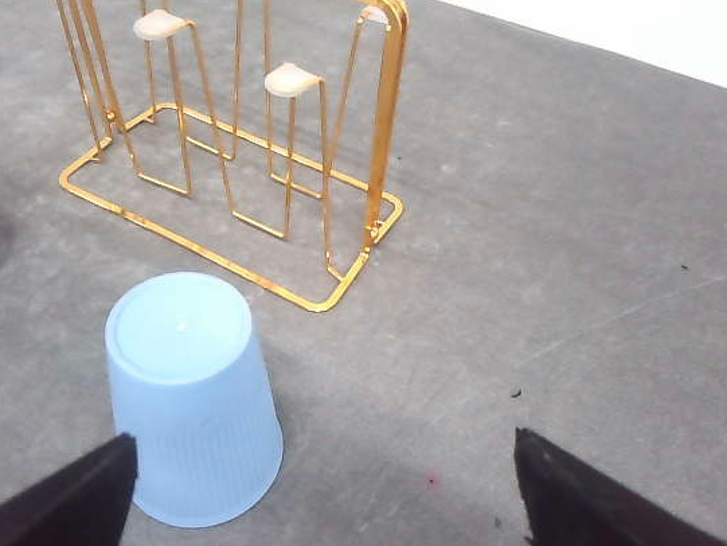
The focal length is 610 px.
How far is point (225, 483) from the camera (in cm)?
27.7
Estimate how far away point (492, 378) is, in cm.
36.3
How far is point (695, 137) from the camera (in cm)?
54.3
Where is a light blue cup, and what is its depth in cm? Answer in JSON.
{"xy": [188, 375], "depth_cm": 22.7}
